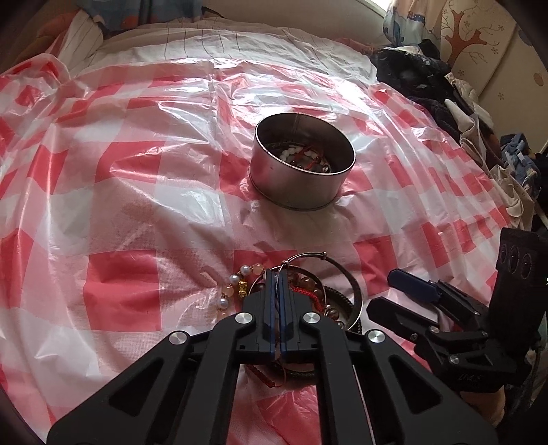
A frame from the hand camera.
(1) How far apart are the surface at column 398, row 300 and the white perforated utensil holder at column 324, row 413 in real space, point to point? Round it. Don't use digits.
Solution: not in the image
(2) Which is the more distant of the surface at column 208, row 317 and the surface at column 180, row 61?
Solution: the surface at column 180, row 61
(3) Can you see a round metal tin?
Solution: yes
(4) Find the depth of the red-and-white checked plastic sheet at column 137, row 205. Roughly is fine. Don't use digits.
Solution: one hundred twenty-two millimetres
